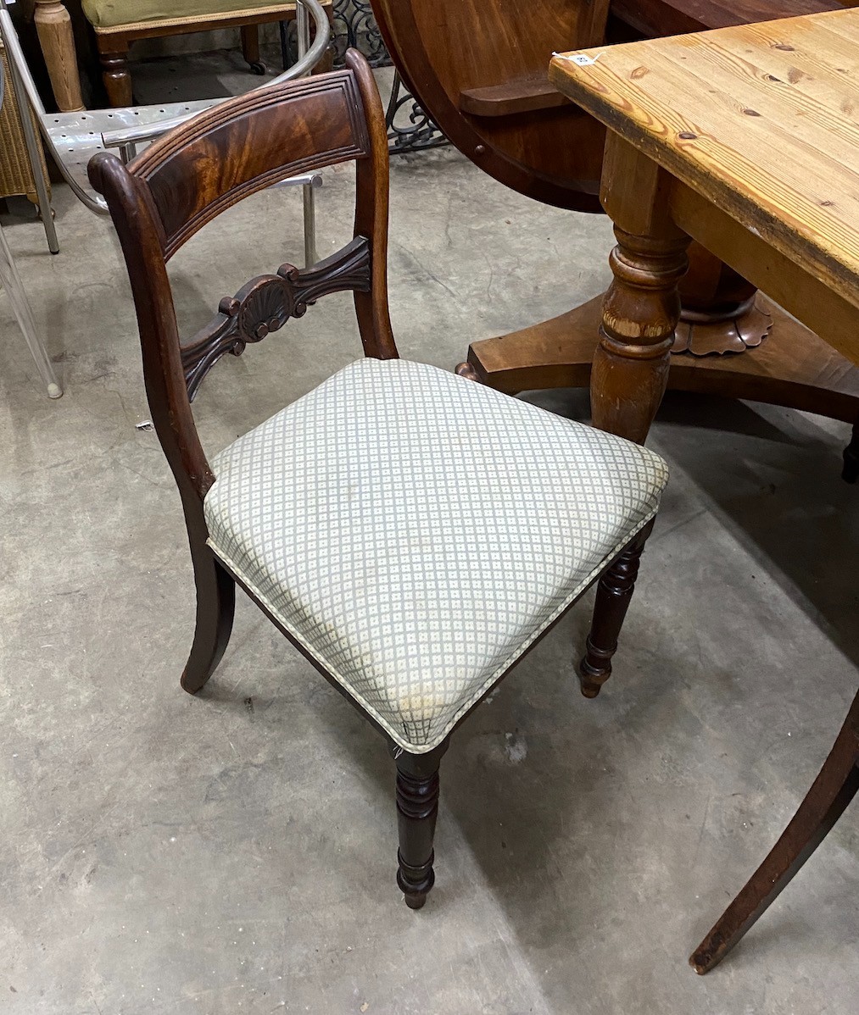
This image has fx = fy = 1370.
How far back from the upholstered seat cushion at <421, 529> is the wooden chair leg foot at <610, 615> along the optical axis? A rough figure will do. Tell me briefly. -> Looks like 0.3 m.
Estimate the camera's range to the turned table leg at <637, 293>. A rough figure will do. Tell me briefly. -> It's 1.7 m away.
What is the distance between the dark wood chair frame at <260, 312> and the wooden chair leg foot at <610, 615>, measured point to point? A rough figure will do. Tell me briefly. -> Roughly 0.6 m in a straight line.
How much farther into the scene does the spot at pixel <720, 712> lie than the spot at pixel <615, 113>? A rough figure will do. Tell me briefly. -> By about 0.4 m.
